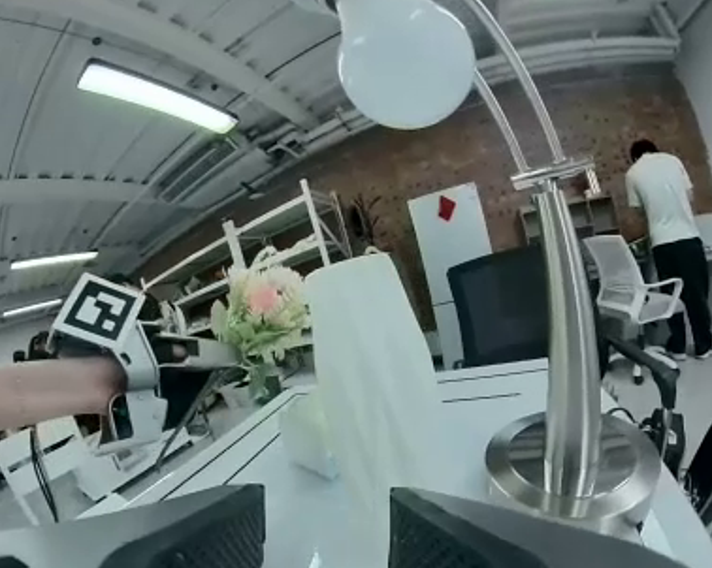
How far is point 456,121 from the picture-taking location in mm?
2588

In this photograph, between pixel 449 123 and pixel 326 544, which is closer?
pixel 326 544

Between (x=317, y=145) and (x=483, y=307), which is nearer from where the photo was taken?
(x=483, y=307)

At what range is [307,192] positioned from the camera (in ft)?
7.987

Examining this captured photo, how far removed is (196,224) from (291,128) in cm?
207.9

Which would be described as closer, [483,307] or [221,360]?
[221,360]

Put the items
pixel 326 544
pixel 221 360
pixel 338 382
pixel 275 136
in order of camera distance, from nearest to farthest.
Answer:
1. pixel 338 382
2. pixel 326 544
3. pixel 221 360
4. pixel 275 136

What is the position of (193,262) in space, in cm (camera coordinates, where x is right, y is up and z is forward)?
(-193.2, 32.6, 313.4)

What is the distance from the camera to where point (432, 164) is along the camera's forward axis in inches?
106.47

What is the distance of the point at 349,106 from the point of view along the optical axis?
2969 mm

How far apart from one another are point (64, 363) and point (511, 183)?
9.847 feet

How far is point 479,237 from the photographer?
206.8 cm

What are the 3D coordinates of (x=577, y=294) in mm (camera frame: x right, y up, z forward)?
(149, -1, 172)

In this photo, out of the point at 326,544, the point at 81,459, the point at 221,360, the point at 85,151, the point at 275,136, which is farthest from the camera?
the point at 275,136

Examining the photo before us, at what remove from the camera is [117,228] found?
3286 mm

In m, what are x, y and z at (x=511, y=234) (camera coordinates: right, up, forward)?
(1.396, 0.486, 2.502)

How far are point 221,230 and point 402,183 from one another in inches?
94.67

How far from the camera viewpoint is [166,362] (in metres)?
0.222

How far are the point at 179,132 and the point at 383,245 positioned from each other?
2.184 metres

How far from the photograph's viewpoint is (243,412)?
2.603 meters

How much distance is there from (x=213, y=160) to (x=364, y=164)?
4.979 ft

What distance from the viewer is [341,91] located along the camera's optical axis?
2683mm

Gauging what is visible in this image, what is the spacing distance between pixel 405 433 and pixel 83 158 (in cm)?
332.8
